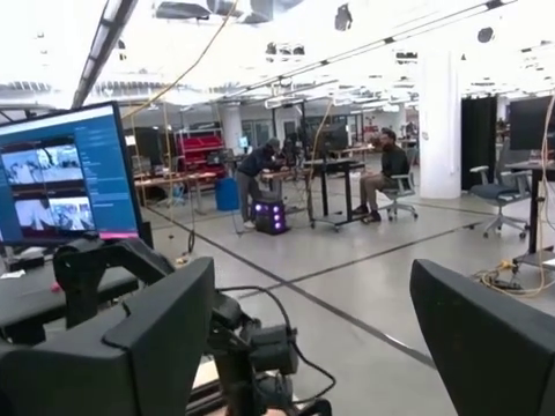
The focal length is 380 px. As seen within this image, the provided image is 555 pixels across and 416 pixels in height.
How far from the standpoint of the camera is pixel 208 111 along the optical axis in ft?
18.210

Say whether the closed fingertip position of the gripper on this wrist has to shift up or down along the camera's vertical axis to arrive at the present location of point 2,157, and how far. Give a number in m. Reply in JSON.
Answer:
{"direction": "up", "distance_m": 0.186}

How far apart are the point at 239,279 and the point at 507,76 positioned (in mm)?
4577

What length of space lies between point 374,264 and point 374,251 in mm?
391

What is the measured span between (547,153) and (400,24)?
9.074 ft

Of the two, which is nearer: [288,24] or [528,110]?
[528,110]

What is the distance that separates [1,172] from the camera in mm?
1262

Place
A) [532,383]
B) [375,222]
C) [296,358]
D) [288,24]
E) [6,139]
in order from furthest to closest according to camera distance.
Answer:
[375,222] → [288,24] → [6,139] → [296,358] → [532,383]

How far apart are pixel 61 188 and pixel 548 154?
3510 millimetres

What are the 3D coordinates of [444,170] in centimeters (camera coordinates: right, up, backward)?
(253.5, 56.9, -566.4)

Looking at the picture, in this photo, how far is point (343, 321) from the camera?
2.871 metres

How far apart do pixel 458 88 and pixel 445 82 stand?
20.8 cm

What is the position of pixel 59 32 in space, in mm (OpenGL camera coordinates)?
(-2409, 1937, -4115)

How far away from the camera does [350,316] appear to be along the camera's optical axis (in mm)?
2939

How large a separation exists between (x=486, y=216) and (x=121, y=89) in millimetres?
5374

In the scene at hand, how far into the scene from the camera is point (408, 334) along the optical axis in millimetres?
2628

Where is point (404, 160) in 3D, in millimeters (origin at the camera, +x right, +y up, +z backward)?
(1817, 688, -5368)

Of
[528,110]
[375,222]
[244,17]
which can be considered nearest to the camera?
[528,110]

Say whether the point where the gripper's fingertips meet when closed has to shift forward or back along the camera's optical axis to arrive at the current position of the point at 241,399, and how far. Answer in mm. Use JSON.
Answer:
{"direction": "forward", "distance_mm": 483}

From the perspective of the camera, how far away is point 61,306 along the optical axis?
106.2 centimetres

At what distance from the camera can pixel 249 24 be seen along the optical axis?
4.895 metres

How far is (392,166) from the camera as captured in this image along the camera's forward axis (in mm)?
5382

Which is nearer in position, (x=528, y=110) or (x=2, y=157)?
(x=2, y=157)

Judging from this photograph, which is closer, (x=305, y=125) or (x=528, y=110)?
(x=528, y=110)

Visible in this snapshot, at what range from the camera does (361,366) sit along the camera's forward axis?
231.2 centimetres

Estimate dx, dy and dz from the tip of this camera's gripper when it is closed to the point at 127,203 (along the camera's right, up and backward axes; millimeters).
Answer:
(-438, 30, -961)

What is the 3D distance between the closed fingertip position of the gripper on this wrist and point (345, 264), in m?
4.018
